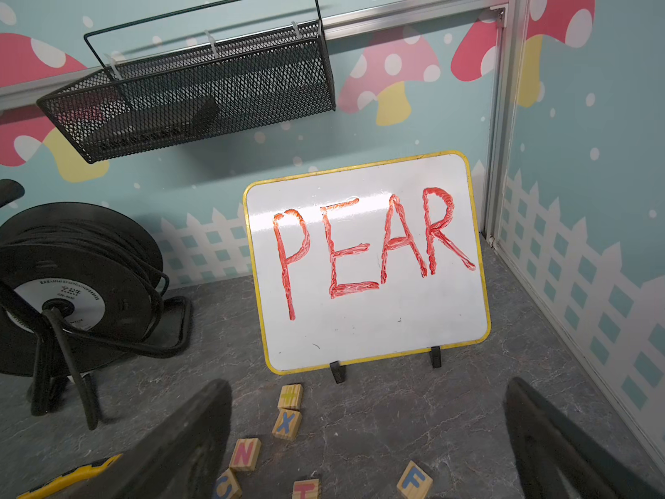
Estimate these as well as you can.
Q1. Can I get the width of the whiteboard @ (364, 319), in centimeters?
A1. It measures about 35.1 centimeters.

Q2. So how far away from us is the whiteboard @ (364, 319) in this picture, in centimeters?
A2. Depth: 43.5 centimeters.

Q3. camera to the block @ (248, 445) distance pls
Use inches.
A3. Roughly 14.6 inches.

